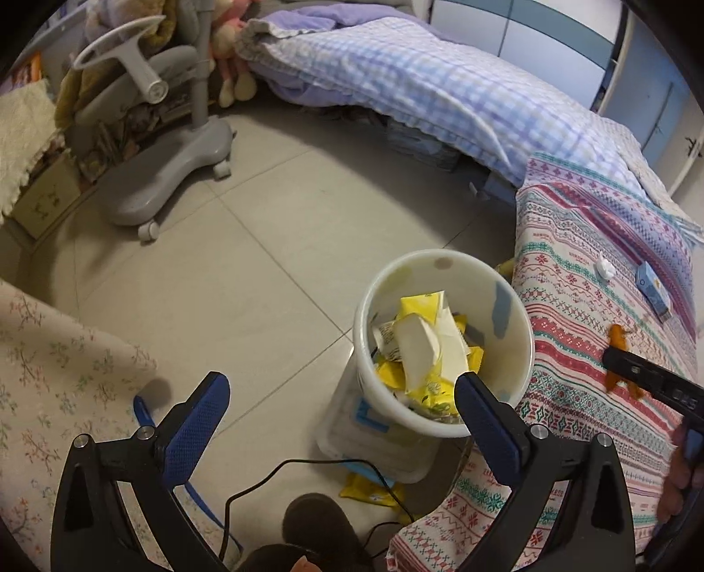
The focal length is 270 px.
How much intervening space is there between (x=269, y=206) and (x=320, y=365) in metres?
0.445

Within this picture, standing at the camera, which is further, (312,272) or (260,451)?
(312,272)

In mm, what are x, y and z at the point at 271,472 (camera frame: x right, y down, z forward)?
(-127, 305, 385)

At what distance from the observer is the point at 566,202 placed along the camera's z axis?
12.56 inches

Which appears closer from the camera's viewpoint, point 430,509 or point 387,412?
point 387,412

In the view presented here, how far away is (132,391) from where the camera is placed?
33.0 centimetres

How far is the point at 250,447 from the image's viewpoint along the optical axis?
40.4 centimetres

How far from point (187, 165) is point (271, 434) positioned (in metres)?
0.771

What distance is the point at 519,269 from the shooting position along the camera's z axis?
289mm

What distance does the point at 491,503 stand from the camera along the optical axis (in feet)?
0.489

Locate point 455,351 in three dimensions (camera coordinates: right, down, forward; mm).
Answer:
(107, 53, 243)

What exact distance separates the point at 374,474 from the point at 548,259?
13.82 inches

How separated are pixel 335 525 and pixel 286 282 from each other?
0.472 metres

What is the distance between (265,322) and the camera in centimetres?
52.2

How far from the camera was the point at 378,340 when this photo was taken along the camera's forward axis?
0.300 m

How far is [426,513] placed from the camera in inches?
13.80

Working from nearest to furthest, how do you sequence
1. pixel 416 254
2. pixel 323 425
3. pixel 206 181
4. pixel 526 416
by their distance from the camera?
1. pixel 526 416
2. pixel 416 254
3. pixel 323 425
4. pixel 206 181

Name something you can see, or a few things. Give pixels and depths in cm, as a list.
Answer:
- white bin (445, 343): 24.5 cm
